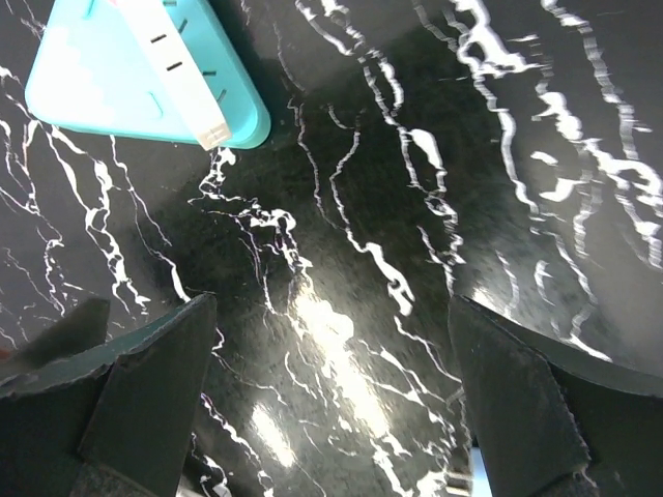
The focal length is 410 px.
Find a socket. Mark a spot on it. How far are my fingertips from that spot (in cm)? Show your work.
Where the fingertips would meet: at (330, 305), depth: about 14.9 cm
Socket: at (97, 80), depth: about 22.4 cm
Forward = object depth - fingertip depth = 22.4 - 14.9 = 7.5 cm
Right of the fingertips: about -13.1 cm
Down from the fingertips: about -11.6 cm
Total distance = sqrt(forward^2 + right^2 + down^2) = sqrt(7.5^2 + (-13.1)^2 + (-11.6)^2) = 19.0 cm
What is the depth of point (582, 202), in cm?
22.5
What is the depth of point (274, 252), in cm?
27.4
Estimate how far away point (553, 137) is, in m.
0.22
